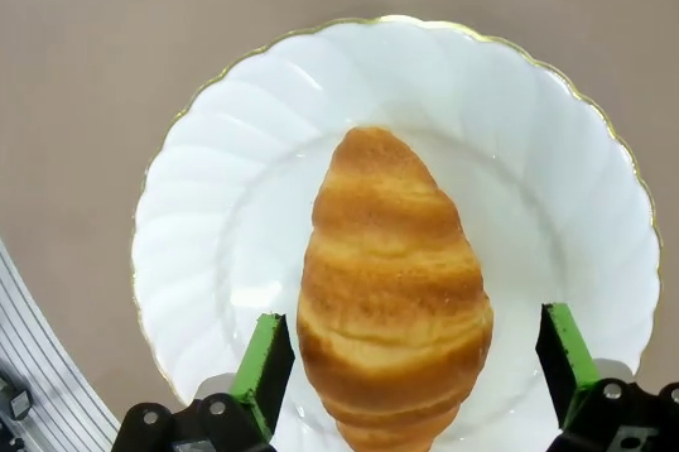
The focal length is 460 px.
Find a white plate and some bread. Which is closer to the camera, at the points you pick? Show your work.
White plate: pixel (534, 167), depth: about 16.0 cm
Bread: pixel (396, 317), depth: about 13.6 cm
Compare the depths: 13.6 < 16.0
Closer to the camera: bread
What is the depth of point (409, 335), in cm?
13.6
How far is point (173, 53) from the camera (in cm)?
17.3
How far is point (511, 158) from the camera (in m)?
0.160
